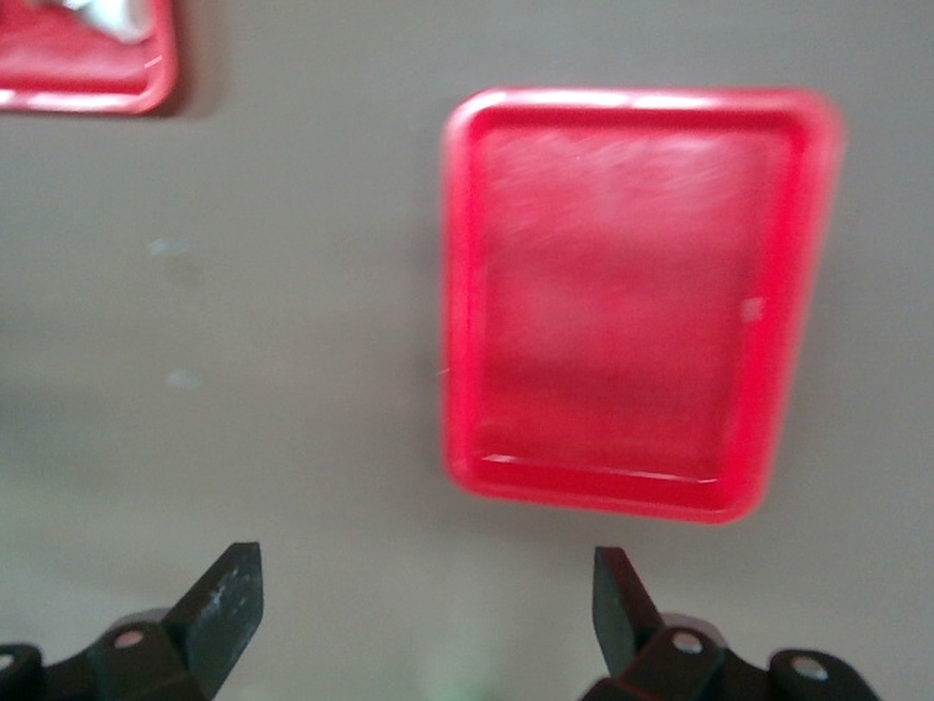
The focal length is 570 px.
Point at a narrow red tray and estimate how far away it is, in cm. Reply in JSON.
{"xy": [634, 237], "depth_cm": 44.0}
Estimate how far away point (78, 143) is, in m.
0.508
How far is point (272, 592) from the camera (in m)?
0.637
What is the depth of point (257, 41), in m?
0.449
